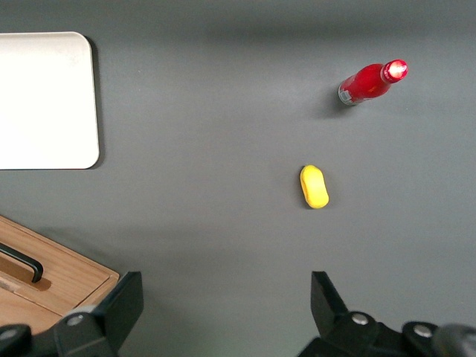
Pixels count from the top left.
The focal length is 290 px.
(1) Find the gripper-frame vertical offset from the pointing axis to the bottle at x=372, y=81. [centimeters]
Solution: 16.1 cm up
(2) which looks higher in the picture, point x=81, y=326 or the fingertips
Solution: The fingertips
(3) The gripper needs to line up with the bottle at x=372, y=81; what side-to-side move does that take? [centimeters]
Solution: 20.1 cm to the right
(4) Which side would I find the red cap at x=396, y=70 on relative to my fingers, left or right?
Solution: Right
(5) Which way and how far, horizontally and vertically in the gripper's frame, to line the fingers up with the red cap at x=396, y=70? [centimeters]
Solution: 21.2 cm to the right / 16.7 cm up
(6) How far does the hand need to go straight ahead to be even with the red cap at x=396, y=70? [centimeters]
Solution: About 24.4 cm
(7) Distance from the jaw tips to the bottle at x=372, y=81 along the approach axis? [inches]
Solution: About 11.3 in
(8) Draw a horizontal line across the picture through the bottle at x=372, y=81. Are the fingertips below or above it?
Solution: Below
